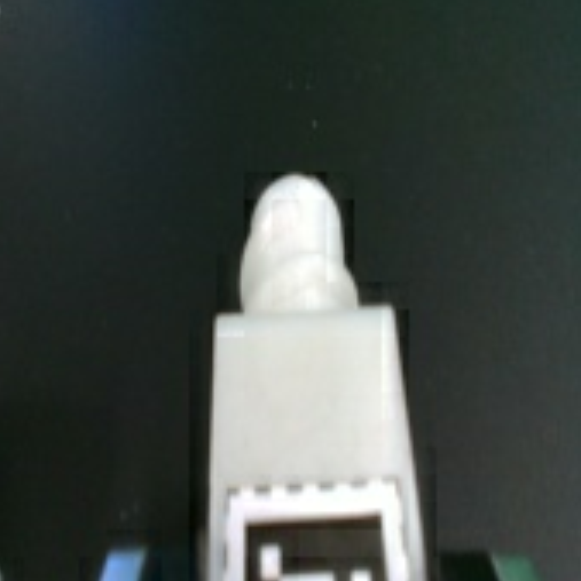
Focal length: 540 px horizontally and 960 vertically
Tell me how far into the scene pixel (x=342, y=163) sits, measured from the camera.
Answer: Around 14.8 cm.
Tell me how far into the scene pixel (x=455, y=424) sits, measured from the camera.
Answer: Around 11.6 cm.
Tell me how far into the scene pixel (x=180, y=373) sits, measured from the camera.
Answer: Around 12.1 cm.
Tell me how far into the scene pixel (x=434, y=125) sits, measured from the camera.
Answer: Around 15.5 cm.
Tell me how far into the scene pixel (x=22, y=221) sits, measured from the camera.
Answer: Around 13.9 cm.
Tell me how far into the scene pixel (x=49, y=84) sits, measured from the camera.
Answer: Around 16.2 cm.
